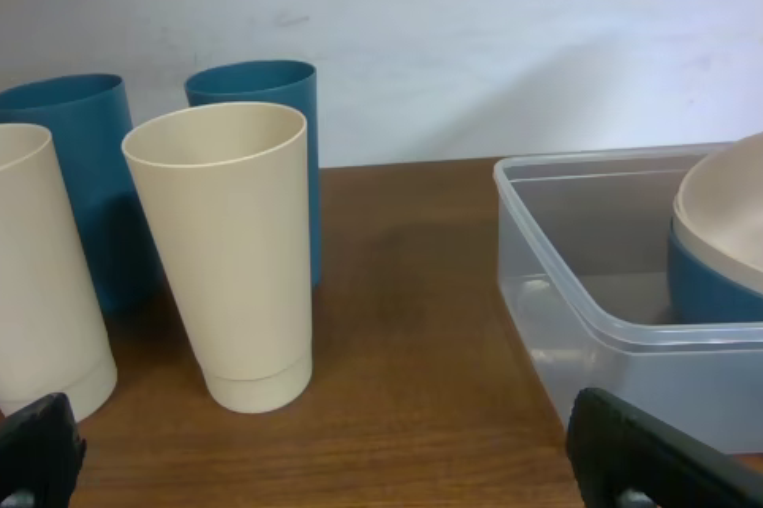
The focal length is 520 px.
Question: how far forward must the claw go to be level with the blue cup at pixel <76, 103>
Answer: Looks like 258 millimetres.

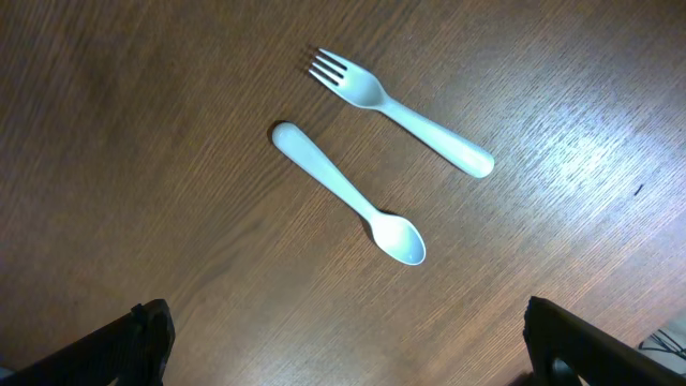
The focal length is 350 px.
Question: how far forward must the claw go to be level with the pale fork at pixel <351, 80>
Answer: Looks like 189 millimetres.

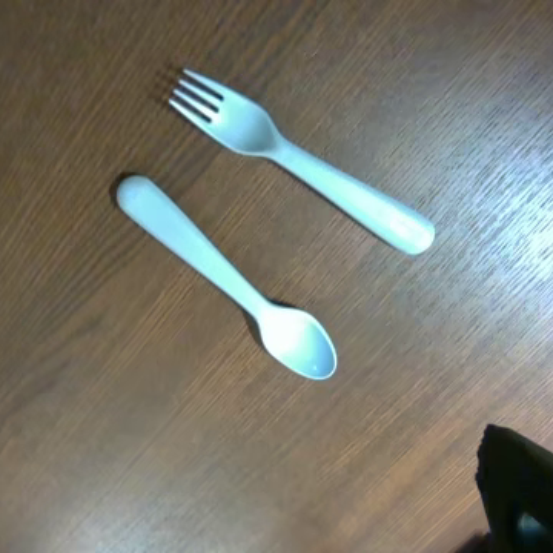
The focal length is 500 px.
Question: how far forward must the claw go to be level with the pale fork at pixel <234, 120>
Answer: Looks like 189 millimetres.

